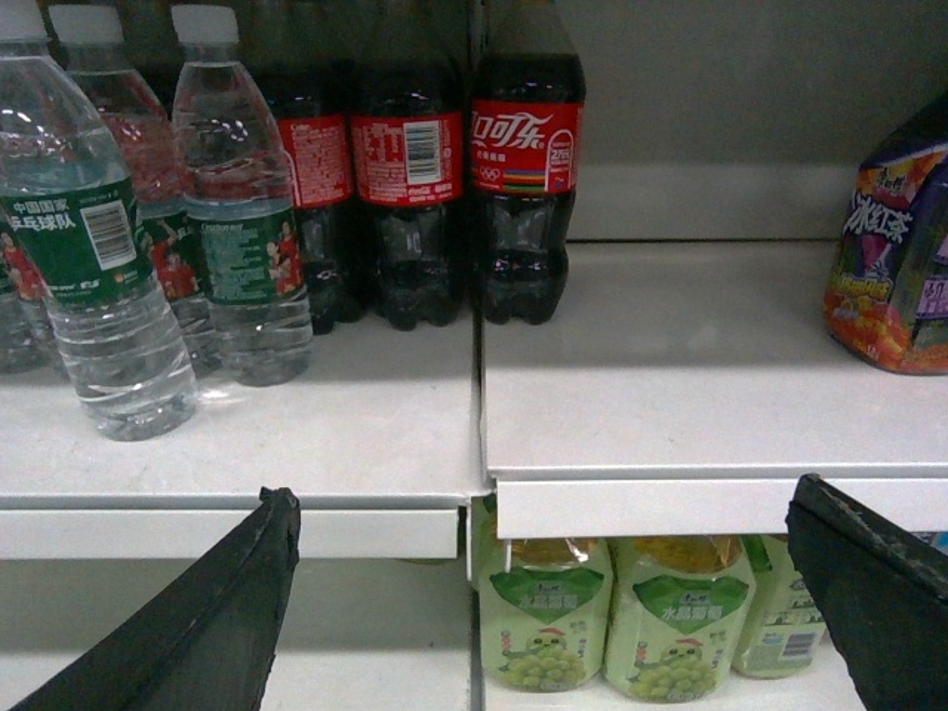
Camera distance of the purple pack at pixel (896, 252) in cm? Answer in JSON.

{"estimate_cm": 37.1}

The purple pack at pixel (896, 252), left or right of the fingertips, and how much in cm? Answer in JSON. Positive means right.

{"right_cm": 24.5}

